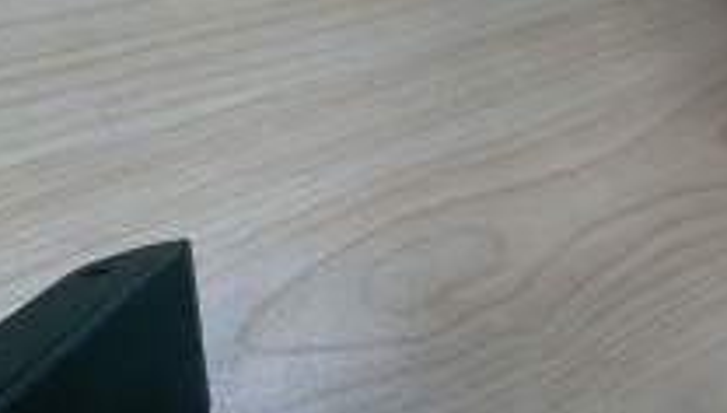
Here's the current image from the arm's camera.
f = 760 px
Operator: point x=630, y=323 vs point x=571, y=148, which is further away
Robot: point x=571, y=148
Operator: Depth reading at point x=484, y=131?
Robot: ~143 millimeters
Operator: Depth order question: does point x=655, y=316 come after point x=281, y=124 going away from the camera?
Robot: no
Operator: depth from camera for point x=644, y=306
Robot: ~120 millimeters
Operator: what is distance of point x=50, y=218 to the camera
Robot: ~134 millimeters
